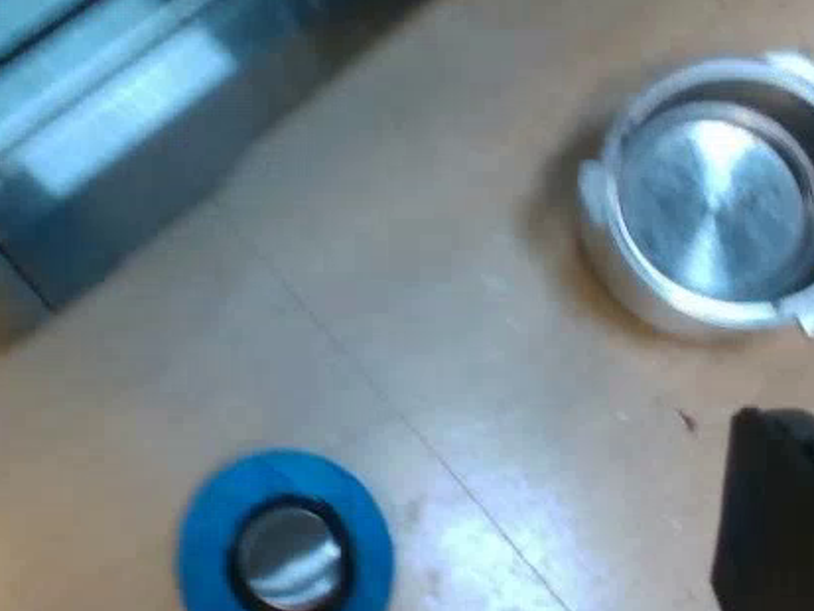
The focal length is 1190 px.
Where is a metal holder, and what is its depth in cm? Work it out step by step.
Pixel: (728, 219)
Edges: (663, 77), (790, 324)
Apparent size = √((790 − 663)² + (324 − 77)²) = 278 px
Real size ≈ 6.3 cm
Depth = focal length × real size / apparent size = 1190 × 6.3 / 278 = 27.0 cm
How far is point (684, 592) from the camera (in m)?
0.28
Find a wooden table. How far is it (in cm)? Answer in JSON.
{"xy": [460, 338], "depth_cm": 29.9}
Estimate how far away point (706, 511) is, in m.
0.29
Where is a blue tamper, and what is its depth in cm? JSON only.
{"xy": [286, 564], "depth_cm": 28.2}
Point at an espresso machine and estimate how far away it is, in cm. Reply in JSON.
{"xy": [85, 0], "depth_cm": 25.5}
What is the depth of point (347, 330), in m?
0.30
